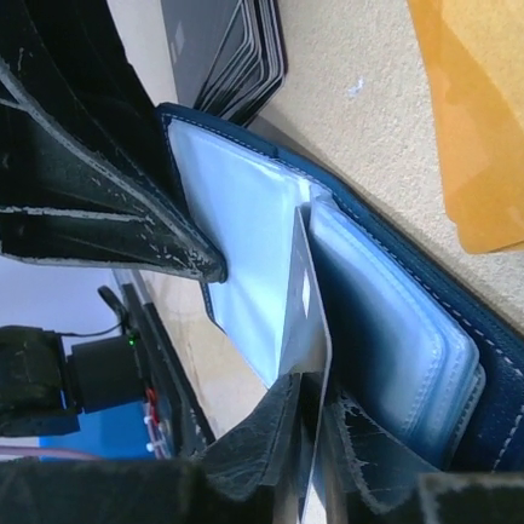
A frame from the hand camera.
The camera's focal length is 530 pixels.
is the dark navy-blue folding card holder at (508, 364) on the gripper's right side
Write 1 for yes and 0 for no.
1
